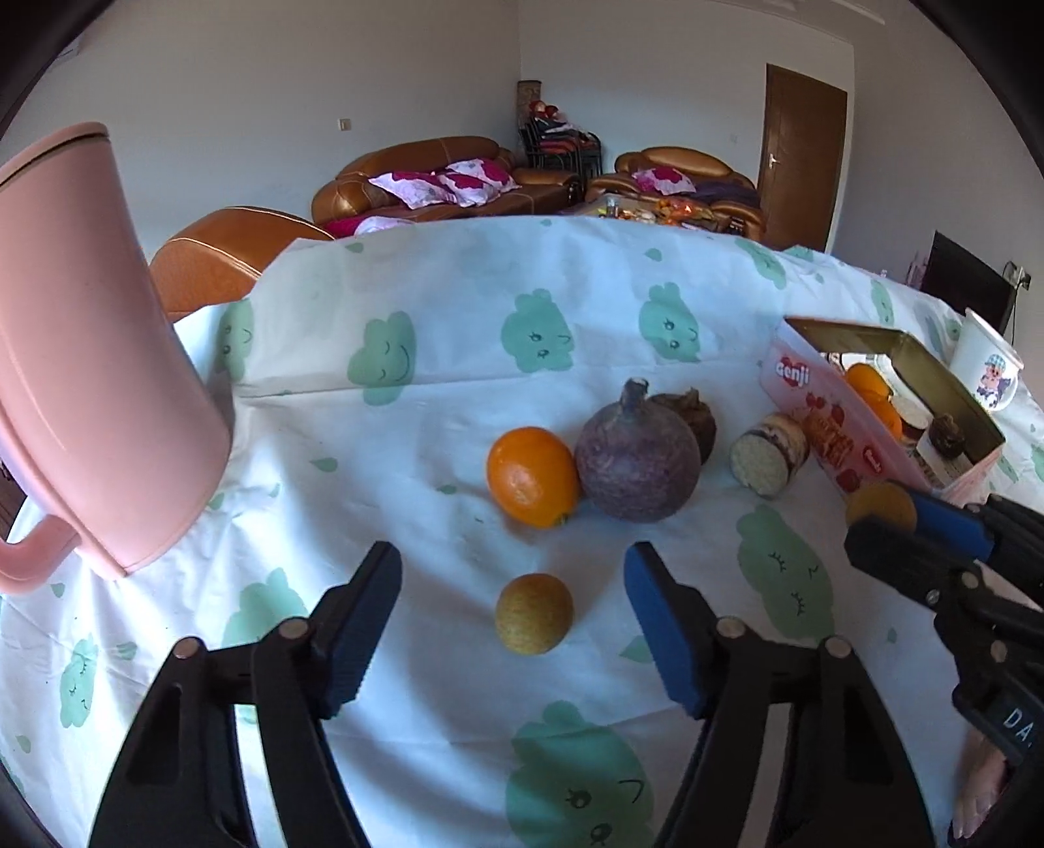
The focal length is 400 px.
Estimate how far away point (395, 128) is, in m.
2.168
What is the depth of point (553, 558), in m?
0.148
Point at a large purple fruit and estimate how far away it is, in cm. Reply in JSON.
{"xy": [636, 454], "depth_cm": 13.4}
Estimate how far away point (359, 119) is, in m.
1.886
